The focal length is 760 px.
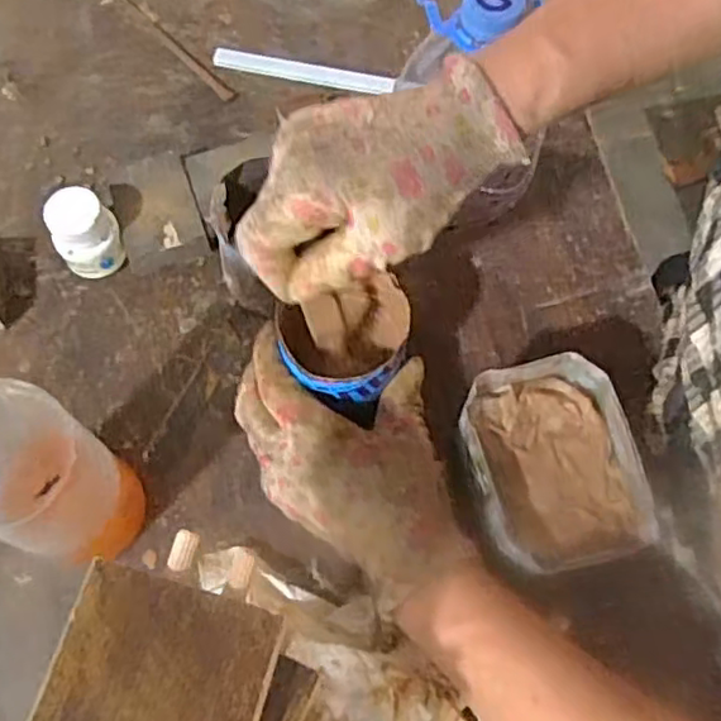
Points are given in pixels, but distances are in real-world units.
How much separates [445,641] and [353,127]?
0.23 metres

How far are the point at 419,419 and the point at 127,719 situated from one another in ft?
0.71

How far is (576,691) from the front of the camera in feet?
1.00

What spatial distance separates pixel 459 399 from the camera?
1.488 feet

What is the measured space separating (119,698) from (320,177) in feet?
0.66

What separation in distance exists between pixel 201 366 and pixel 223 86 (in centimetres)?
21.0

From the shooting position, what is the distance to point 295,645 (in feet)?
1.20

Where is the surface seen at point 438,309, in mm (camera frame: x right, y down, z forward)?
(47, -31, 474)

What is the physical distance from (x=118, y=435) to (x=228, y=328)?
9.2 cm

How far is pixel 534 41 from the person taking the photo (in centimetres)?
32.1

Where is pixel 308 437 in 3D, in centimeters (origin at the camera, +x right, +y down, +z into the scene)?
(-2.7, 3.8, 37.1)

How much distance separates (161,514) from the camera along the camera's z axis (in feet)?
1.37

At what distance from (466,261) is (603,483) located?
167mm

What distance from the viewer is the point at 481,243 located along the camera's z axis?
1.601ft

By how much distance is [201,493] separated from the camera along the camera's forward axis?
0.42 m

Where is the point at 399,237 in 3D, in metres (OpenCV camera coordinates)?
(0.015, -0.051, 0.320)

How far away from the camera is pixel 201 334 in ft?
1.52

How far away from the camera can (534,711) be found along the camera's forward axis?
30.6cm
